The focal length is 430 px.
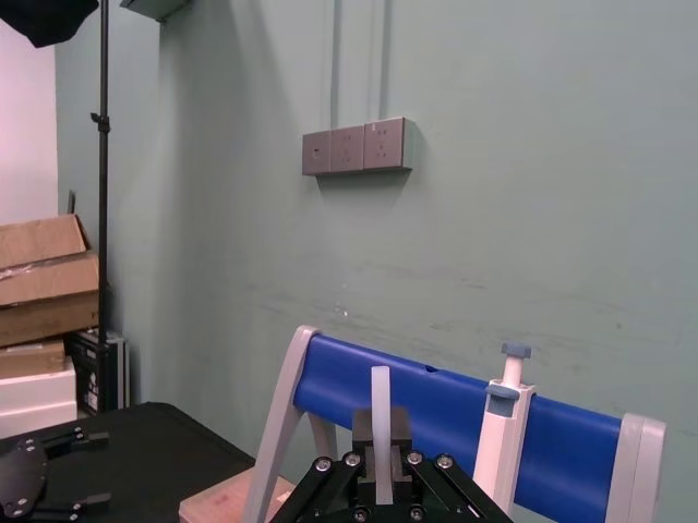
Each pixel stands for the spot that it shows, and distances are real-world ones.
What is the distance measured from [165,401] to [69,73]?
69.11 inches

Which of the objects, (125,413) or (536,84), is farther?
(125,413)

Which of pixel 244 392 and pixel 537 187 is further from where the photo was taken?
pixel 244 392

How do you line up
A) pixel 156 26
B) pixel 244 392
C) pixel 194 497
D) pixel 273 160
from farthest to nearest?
pixel 156 26 > pixel 244 392 > pixel 273 160 > pixel 194 497

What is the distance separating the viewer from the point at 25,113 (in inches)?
86.81

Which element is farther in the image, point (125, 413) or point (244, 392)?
point (244, 392)

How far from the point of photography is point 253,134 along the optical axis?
3.613ft

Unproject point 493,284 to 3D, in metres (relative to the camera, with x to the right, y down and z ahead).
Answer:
(0.223, 0.026, 0.684)

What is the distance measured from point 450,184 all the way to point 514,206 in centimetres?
11.8

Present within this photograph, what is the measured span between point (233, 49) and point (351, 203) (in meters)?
0.617

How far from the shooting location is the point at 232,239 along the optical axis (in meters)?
1.180

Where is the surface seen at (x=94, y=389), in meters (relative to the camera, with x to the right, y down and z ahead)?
(-0.973, 0.456, 1.600)

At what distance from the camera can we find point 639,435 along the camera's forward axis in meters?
0.242

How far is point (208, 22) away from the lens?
1230 mm

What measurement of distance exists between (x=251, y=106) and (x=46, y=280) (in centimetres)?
110.1

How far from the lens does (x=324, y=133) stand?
87.2cm

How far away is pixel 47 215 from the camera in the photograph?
91.19 inches

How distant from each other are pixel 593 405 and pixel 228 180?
3.291 feet

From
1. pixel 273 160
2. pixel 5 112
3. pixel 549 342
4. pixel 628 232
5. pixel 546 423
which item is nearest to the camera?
pixel 546 423

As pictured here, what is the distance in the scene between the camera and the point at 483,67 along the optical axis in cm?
68.3

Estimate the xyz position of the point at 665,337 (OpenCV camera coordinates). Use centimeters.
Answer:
(39.3, 8.7, 53.5)

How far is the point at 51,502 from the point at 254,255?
2.532ft

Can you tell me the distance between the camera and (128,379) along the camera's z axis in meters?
1.639
